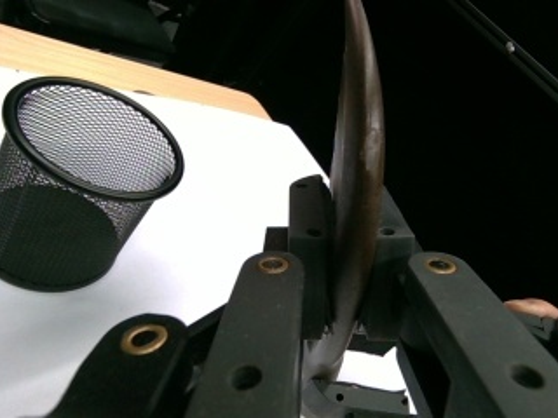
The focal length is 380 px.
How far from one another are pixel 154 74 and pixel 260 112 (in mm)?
193

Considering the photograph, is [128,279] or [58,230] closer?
[58,230]

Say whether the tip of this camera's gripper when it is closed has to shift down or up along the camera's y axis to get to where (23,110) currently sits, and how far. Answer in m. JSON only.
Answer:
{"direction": "up", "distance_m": 0.052}

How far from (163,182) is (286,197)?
0.264m

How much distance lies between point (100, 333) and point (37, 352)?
0.112 ft

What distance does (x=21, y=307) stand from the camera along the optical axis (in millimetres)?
229

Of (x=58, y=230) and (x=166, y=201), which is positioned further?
(x=166, y=201)

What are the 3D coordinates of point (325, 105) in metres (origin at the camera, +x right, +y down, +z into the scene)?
(0.169, -0.375, 1.360)

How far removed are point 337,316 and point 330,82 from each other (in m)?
1.348

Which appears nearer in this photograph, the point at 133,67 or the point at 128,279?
the point at 128,279

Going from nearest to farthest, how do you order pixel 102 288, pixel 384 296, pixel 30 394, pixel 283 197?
pixel 384 296, pixel 30 394, pixel 102 288, pixel 283 197

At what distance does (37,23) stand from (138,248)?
78.7cm

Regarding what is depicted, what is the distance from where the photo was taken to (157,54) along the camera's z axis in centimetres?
107.9

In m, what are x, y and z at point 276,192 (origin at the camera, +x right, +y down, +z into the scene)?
(-0.002, -0.021, 0.480)

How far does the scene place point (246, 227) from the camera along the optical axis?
0.401m

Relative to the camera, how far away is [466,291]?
0.214 ft

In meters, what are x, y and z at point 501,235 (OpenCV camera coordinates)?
(0.626, 0.076, 1.013)

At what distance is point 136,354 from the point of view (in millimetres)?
56

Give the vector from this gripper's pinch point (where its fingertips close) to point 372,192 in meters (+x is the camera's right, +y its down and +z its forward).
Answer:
(-0.001, -0.005, -0.038)

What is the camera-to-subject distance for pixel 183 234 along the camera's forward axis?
0.341 m

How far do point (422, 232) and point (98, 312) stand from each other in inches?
42.31

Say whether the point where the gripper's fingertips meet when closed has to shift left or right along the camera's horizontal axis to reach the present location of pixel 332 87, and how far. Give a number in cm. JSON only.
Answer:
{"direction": "right", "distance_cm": 17.2}

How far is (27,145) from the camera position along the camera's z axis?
0.178 m

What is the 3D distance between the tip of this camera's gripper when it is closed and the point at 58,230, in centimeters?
16.7

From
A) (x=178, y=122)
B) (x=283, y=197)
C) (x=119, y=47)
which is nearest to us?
(x=178, y=122)

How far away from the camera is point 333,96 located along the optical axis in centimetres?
133.7

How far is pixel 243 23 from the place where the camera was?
1.358 m
